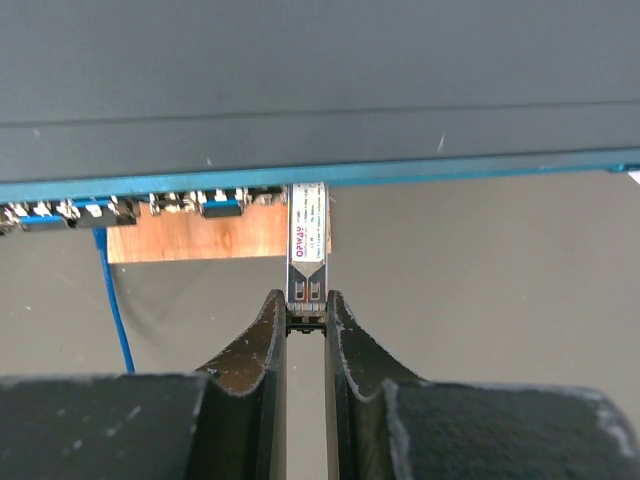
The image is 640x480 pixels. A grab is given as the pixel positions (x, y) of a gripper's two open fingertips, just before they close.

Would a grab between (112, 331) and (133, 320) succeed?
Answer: Yes

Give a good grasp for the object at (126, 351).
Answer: [[109, 332], [137, 320]]

